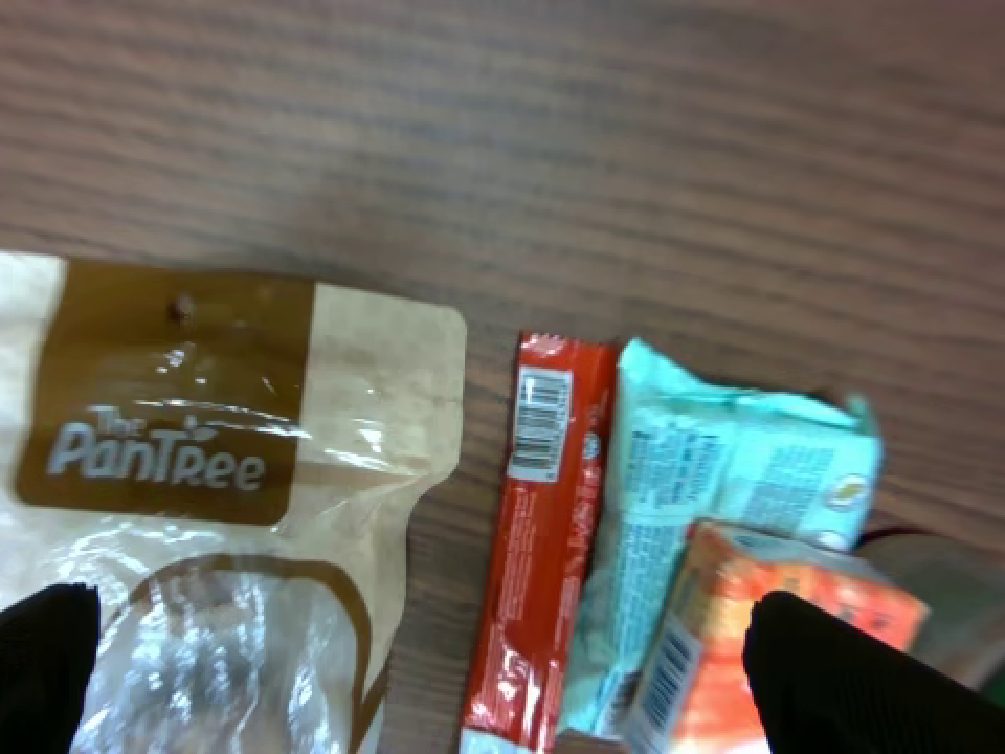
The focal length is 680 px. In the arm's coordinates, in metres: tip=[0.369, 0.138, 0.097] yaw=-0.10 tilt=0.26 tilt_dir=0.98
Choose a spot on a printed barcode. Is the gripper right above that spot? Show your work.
Printed barcode: at (545, 384)
Where the gripper would land: (384, 439)
Gap right in the picture ≈ 0.047 m
Gap up in the picture ≈ 0.012 m
Picture right, in the arm's axes = (cos(yaw), sin(yaw)) = (cos(-0.10), sin(-0.10)) = (0.995, -0.100)
Picture up, in the arm's axes = (-sin(yaw), cos(yaw)) = (0.100, 0.995)
Move = gap right × picture right + gap up × picture up = 0.047 × (0.995, -0.100) + 0.012 × (0.100, 0.995) = (0.048, 0.007) m
New position = tip + move = (0.369, 0.138) + (0.048, 0.007) = (0.417, 0.145) m
Distance to move = √(0.048² + 0.007²) = 0.049 m
Lined up (within 0.02 m)? 0.049 ≥ 0.02, so no
